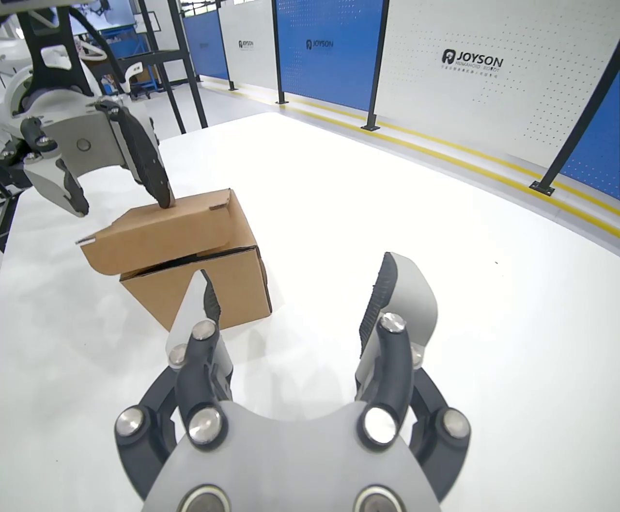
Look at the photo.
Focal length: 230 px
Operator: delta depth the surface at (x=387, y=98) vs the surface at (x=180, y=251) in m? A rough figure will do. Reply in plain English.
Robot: From the viewpoint, the surface at (x=387, y=98) is farther than the surface at (x=180, y=251) by approximately 1.8 m.
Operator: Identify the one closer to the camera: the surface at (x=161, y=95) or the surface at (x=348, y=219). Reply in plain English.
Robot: When the surface at (x=161, y=95) and the surface at (x=348, y=219) are compared by distance to the camera, the closer is the surface at (x=348, y=219).
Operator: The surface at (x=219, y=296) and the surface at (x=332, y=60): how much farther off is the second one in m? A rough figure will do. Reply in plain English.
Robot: The distance from the camera to the surface at (x=332, y=60) exceeds that to the surface at (x=219, y=296) by 2.0 m.
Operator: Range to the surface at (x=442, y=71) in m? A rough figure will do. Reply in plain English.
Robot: The surface at (x=442, y=71) is at a depth of 1.6 m.
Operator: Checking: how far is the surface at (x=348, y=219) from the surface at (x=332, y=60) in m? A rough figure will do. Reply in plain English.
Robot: Taking depth into account, the surface at (x=348, y=219) and the surface at (x=332, y=60) are 2.7 m apart.
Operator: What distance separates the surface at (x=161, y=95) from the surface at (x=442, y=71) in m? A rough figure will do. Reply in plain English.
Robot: Measured point to point, the surface at (x=161, y=95) and the surface at (x=442, y=71) are 4.2 m apart.
